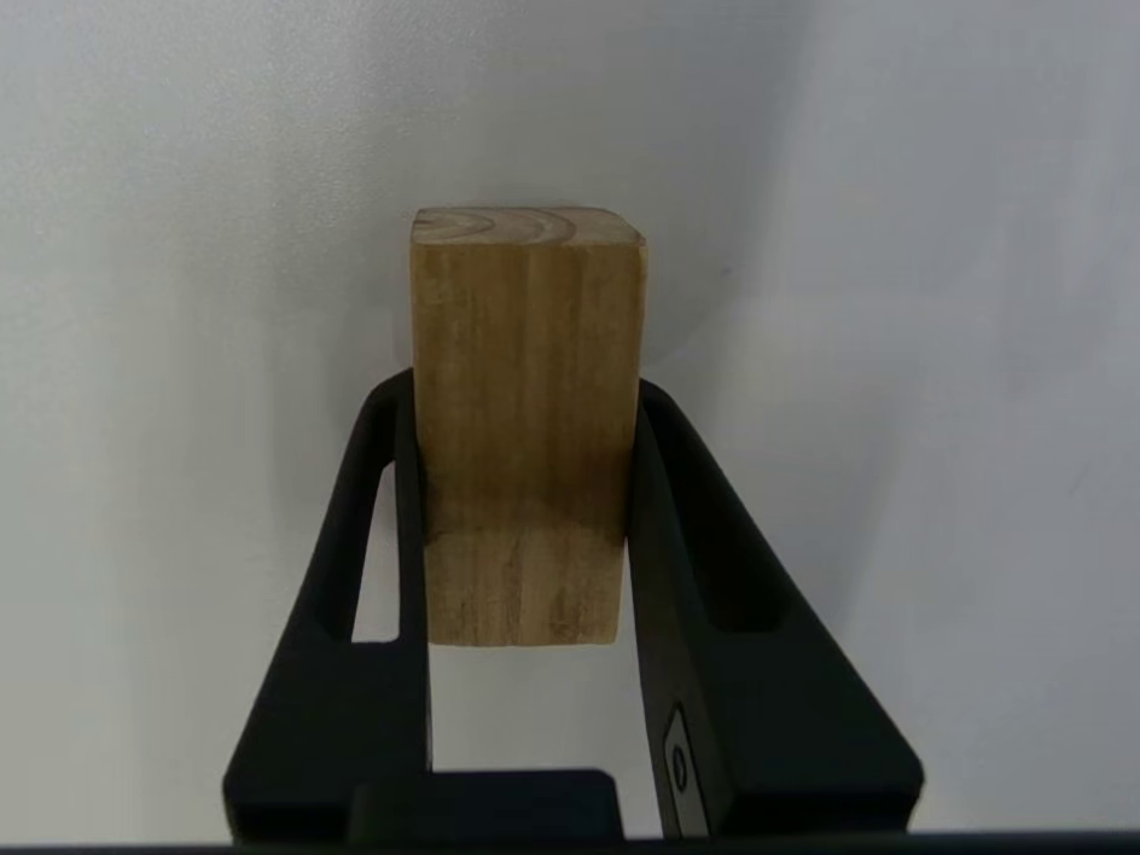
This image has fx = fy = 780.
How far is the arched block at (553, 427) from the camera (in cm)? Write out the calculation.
Real span ≈ 2.7 cm
Endpoints: (417, 427), (634, 427)
Apparent span = 634 - 417 = 217 px
Depth = focal length · real span / apparent span = 780 · 2.7 / 217 = 9.7 cm
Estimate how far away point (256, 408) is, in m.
0.12
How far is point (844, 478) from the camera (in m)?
0.13
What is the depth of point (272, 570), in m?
0.14
